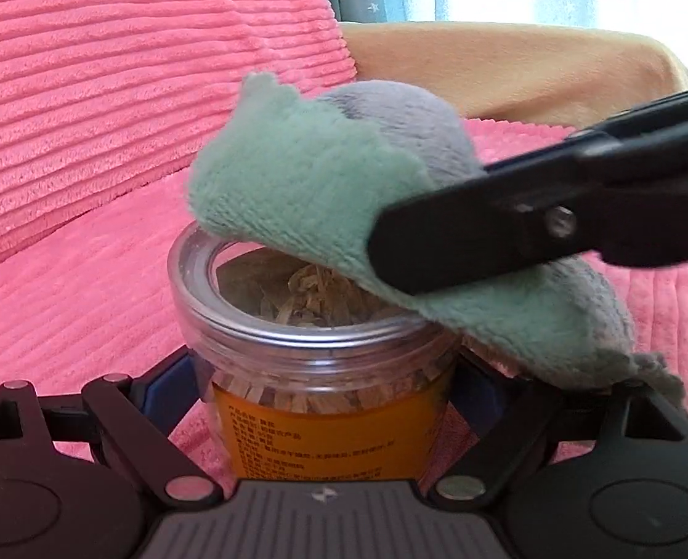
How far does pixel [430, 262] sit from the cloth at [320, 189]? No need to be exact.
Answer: 0.03 meters.
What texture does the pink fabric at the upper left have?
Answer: Ribbed, with raised parallel lines
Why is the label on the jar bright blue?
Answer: The label isn't blue; it is orange with dark printed text.
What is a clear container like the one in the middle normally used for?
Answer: It is a jar, normally used for storing things such as dried food.
